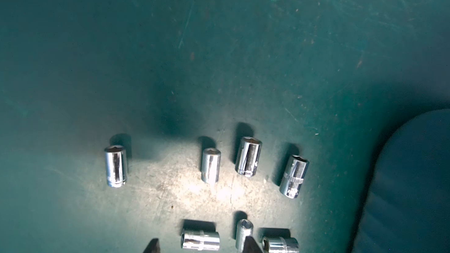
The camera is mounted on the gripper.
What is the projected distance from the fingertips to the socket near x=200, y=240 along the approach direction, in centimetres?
3 centimetres
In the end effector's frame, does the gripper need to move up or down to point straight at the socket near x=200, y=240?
down
